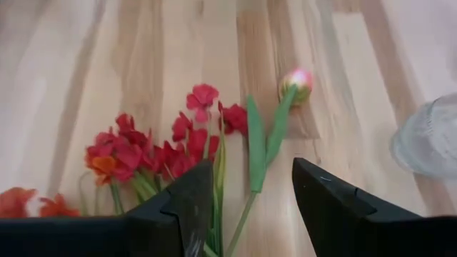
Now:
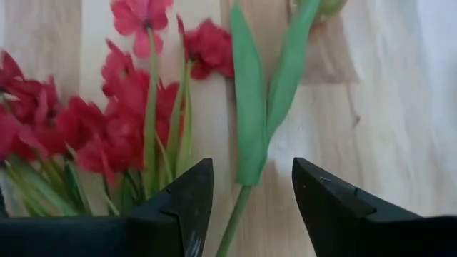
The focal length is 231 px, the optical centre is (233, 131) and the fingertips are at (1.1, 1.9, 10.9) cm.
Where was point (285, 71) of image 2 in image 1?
[276, 131]
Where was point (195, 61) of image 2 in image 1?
[226, 124]
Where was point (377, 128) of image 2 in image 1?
[332, 166]
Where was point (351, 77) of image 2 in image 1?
[315, 136]
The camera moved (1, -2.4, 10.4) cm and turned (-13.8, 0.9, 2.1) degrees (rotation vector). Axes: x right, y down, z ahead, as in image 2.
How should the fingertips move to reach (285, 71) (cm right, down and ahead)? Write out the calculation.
Same point in image 1: (276, 131)
Lens distortion: small
With the camera's turn undone = (276, 131) rotated by (13.8, -0.9, -2.1) degrees = (272, 73)
Shift in x = 272 - 285 = -13 px
Pixels from centre = 272 - 233 = 39 px
Depth = (focal length * move right - pixels from centre * move ahead) / shift = (231 * 1 - 39 * 10.4) / (-13) = (231 - 405.6) / (-13) = -174.6 / (-13) = 13.4 cm
Right of the camera = (x - centre x) * depth / focal length = (285 - 233) * 13.4 / 231 = 3.0 cm
Down from the camera = (y - centre y) * depth / focal length = (71 - 131) * 13.4 / 231 = -3.5 cm
Offset = (right, down, depth) - fingertips = (3.0, -3.5, 13.4) - (1.1, 1.9, 10.9) = (1.9, -5.4, 2.5) cm
Between the fingers? no
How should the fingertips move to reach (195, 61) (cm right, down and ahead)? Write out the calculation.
Same point in image 1: (226, 124)
Lens distortion: small
With the camera's turn undone = (226, 124) rotated by (13.8, -0.9, -2.1) degrees = (221, 67)
Shift in x = 221 - 195 = 26 px
Pixels from centre = 221 - 233 = -12 px
Depth = (focal length * move right - pixels from centre * move ahead) / shift = (231 * 1 - (-12) * 10.4) / 26 = (231 - (-124.8)) / 26 = 355.8 / 26 = 13.7 cm
Right of the camera = (x - centre x) * depth / focal length = (195 - 233) * 13.7 / 231 = -2.3 cm
Down from the camera = (y - centre y) * depth / focal length = (61 - 131) * 13.7 / 231 = -4.2 cm
Offset = (right, down, depth) - fingertips = (-2.3, -4.2, 13.7) - (1.1, 1.9, 10.9) = (-3.4, -6.1, 2.8) cm
Between the fingers? no
